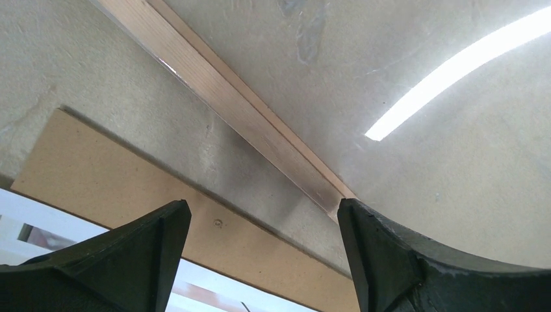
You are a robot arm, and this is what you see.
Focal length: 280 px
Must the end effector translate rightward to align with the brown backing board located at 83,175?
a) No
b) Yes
a
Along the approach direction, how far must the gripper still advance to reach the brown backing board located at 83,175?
0.016 m.
